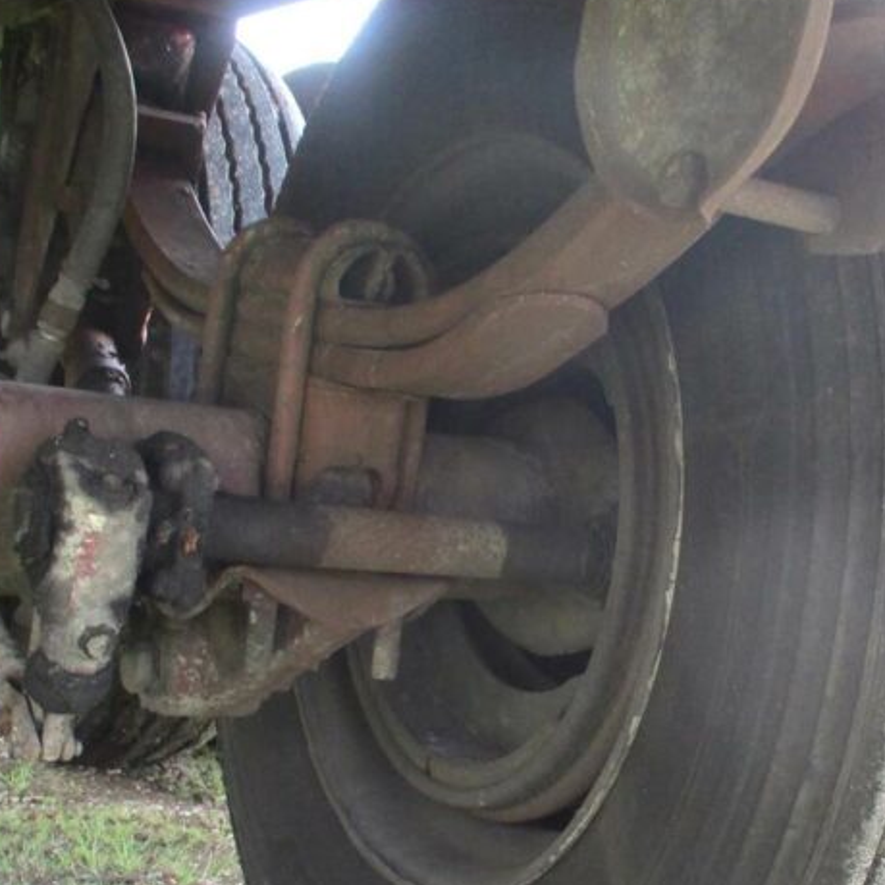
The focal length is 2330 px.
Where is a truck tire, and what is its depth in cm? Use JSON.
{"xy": [756, 662], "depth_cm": 172.1}
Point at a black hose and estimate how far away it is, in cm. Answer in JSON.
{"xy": [112, 141], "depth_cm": 208.9}
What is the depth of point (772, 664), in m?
1.706
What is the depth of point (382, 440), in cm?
194.8
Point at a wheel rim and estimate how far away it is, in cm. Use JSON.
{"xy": [523, 658], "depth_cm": 219.2}
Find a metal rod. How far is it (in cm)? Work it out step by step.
Position in the image: (400, 544)
Edges: (207, 529), (606, 560)
Apparent span = √((606 − 207)² + (560 − 529)²) = 400 px
True span ≈ 32.3 cm
Depth = focal length × true span / apparent span = 2330 × 32.3 / 400 = 188.1 cm
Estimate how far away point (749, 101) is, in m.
1.462
